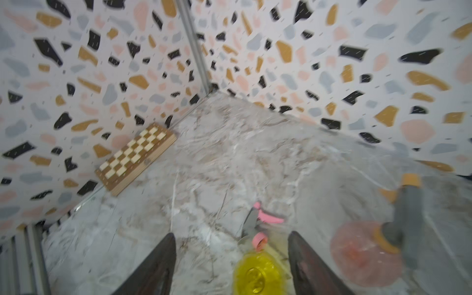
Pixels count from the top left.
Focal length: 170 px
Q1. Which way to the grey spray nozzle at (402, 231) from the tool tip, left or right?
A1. right

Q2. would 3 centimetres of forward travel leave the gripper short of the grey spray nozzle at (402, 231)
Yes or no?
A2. yes

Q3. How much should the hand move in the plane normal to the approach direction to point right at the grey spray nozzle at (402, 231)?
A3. right 18.5 centimetres, then down 7.1 centimetres

